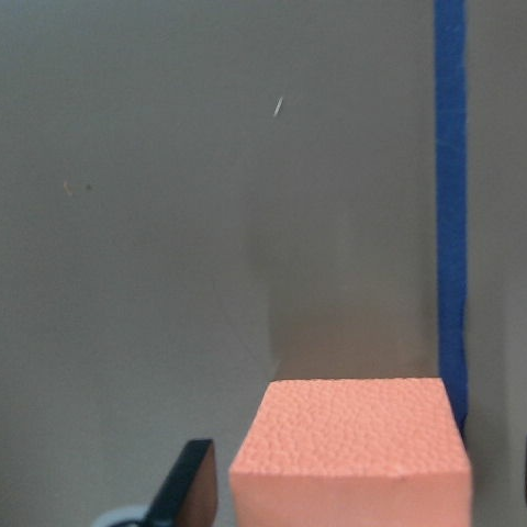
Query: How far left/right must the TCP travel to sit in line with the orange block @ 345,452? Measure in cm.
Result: 0.8 left
